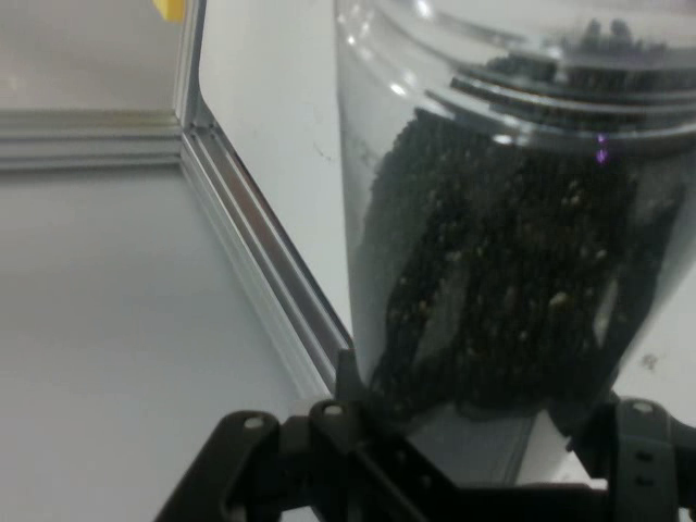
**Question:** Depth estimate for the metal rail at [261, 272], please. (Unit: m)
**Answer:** approx. 0.802 m

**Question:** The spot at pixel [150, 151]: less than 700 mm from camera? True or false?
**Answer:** false

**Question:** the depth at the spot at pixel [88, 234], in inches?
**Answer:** approx. 33.1 in

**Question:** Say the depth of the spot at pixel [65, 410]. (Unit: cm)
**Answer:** approx. 64.1 cm

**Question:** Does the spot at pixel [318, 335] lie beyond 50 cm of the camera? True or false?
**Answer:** true

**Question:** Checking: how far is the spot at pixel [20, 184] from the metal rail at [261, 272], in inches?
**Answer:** approx. 14.0 in

